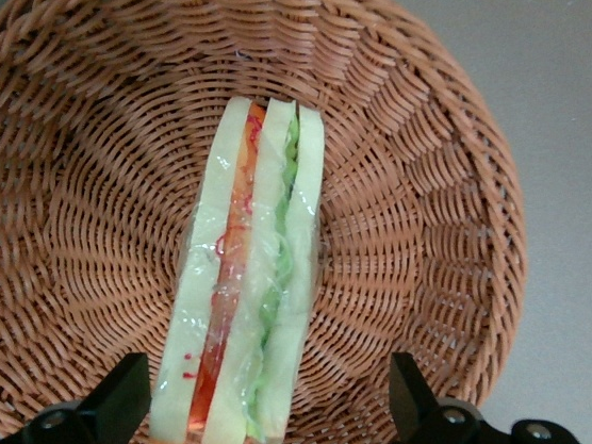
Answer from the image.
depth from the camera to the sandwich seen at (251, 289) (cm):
16
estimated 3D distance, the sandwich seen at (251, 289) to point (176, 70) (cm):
13
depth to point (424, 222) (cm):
23
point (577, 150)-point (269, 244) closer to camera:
point (269, 244)
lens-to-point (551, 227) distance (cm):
24
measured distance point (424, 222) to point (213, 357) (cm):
14
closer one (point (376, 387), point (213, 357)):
point (213, 357)
